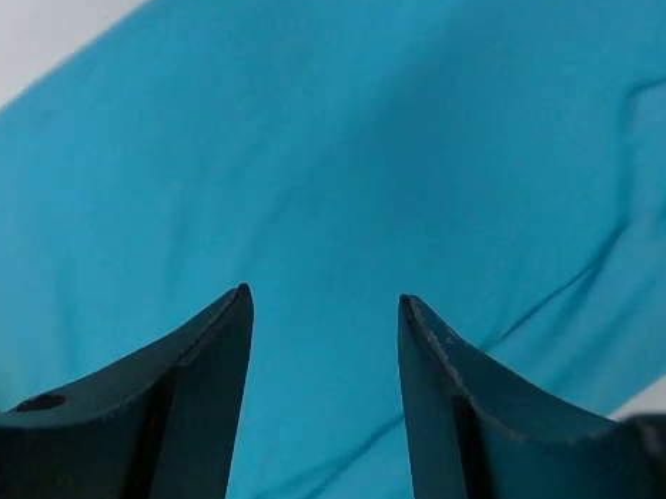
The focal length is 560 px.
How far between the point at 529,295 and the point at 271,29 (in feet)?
0.666

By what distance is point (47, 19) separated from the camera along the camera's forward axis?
0.936ft

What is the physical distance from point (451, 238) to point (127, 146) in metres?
0.179

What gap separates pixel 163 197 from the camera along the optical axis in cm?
29.2

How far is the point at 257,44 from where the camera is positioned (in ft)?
0.954

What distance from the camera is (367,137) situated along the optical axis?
0.301m

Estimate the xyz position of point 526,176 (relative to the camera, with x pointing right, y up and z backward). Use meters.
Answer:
(0.109, 0.041, -0.310)

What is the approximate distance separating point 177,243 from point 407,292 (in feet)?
0.414

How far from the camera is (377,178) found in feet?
0.993

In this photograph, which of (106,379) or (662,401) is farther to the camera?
(662,401)

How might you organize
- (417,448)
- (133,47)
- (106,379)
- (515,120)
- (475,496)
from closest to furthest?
1. (475,496)
2. (106,379)
3. (417,448)
4. (133,47)
5. (515,120)

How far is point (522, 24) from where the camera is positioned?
12.04 inches

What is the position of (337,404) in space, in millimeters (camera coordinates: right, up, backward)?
(3, -85, -308)

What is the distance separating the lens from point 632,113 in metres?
0.311

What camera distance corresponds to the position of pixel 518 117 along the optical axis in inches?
12.14

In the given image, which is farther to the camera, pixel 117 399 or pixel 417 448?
pixel 417 448

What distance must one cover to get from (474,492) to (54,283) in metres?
0.276
